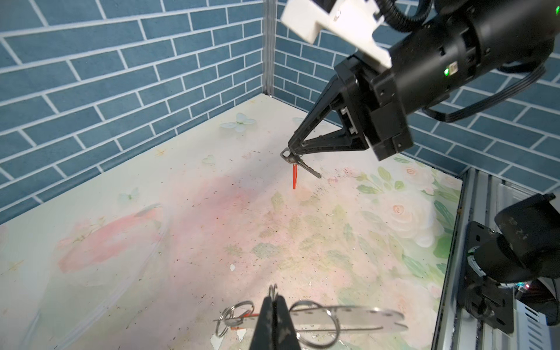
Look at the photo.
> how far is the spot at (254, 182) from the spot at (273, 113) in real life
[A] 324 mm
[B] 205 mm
A
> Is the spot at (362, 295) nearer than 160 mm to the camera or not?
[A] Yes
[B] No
B
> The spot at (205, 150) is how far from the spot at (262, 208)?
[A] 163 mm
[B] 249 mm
B
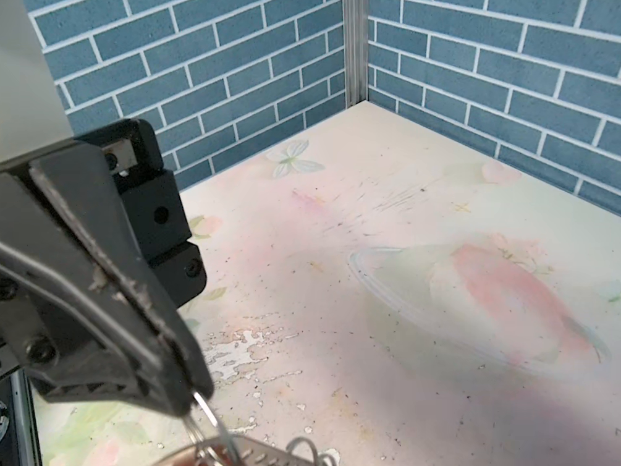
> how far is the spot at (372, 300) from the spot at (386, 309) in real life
19 mm
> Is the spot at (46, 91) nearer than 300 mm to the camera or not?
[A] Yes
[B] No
A
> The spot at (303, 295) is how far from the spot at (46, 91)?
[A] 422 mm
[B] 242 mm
A
